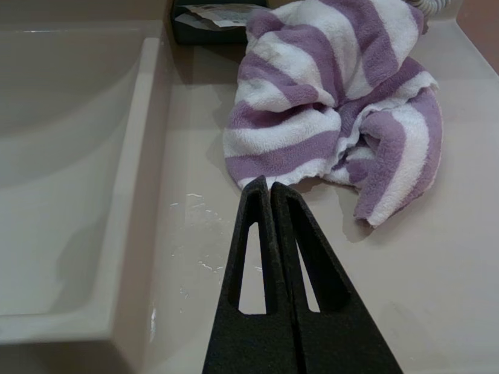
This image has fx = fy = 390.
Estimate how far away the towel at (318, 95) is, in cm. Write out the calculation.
Actual size ≈ 16.5 cm
Edges: (238, 78), (441, 122)
Size in the image = √((441 − 238)² + (122 − 78)²) = 208 px
Depth = focal length × actual size / size in the image = 390 × 16.5 / 208 = 30.9 cm
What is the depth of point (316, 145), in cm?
30.0
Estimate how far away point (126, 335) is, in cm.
21.6
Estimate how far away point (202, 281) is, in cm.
27.1
